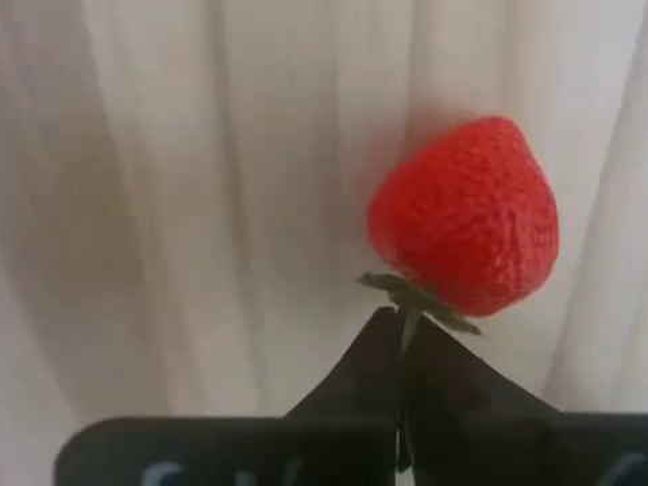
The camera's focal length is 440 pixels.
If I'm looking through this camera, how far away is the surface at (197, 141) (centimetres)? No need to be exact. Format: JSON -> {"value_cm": 9}
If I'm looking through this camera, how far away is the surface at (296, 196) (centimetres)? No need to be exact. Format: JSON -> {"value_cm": 10}
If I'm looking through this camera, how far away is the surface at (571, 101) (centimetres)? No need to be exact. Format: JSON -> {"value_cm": 10}
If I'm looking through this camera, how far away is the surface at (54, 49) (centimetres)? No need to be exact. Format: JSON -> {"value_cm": 8}
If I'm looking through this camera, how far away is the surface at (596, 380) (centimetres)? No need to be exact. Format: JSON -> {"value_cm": 15}
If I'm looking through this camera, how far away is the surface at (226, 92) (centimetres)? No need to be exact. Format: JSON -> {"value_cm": 9}
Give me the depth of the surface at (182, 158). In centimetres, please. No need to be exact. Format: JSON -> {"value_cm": 10}
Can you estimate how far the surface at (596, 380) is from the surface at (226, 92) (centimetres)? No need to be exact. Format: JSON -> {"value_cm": 16}
